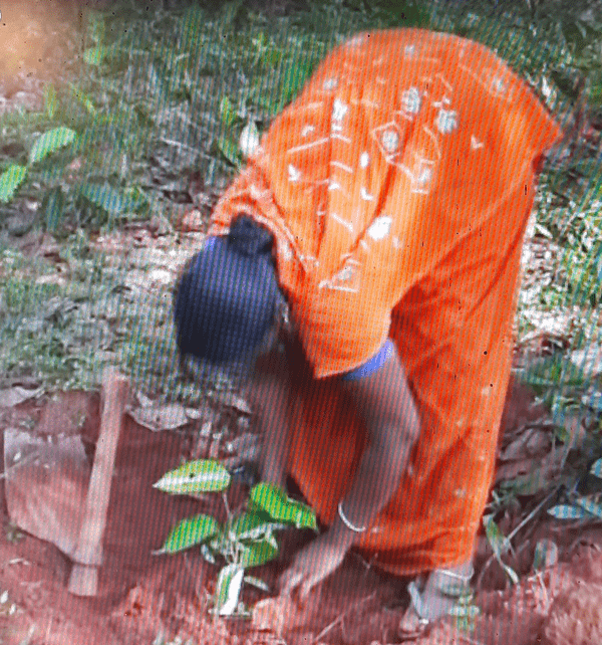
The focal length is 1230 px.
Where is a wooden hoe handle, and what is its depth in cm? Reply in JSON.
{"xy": [98, 486], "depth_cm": 213.8}
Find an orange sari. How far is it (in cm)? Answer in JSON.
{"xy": [402, 266], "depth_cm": 189.6}
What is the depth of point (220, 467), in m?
2.12
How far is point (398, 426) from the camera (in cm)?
203.3
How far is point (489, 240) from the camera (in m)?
1.93
